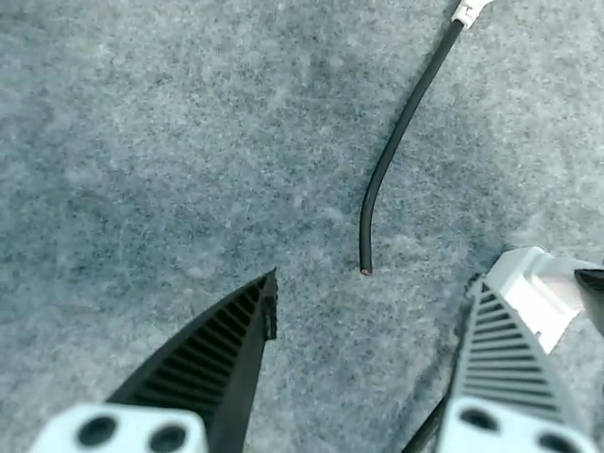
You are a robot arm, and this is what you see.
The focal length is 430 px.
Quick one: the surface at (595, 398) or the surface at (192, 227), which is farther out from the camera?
the surface at (192, 227)
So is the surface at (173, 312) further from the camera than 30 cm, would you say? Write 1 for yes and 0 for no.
0
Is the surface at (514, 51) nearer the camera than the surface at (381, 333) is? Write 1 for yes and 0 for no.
0
